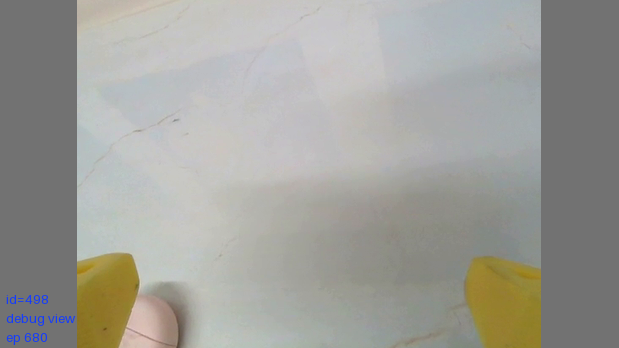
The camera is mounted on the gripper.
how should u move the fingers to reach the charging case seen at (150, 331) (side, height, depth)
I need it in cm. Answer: 7.6 left; 8.5 down; 4.0 forward
